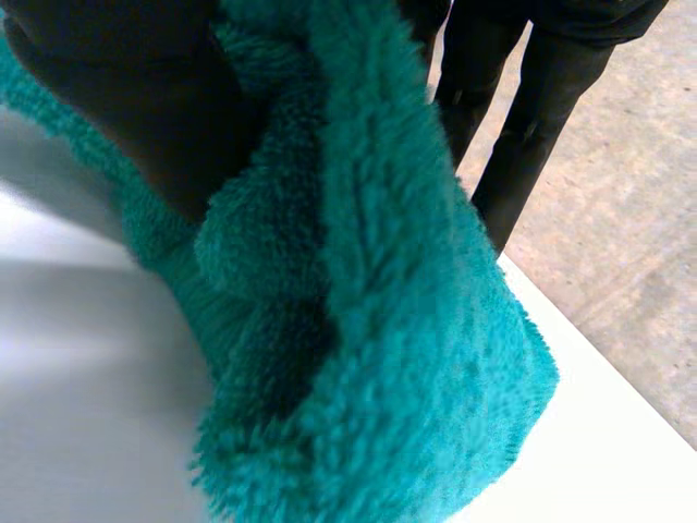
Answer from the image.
(1) What distance separates point column 597, row 171 from the camera? Tell me briefly.
Solution: Approximately 616 millimetres.
(2) Camera-to-point column 661, row 184 range? Tell me briefly.
Solution: Maybe 564 millimetres.
(3) What's the as-the-crow-flies distance from point column 661, row 184 to point column 597, row 171? Tell me briefly.
Solution: Best guess: 81 millimetres.
(4) Estimate the camera's range to point column 688, row 233. Answer in a sentence.
Solution: It's about 538 millimetres away.
(5) Along the viewing direction, how far away is point column 680, row 314? Tell me briefly.
Solution: Roughly 532 millimetres.
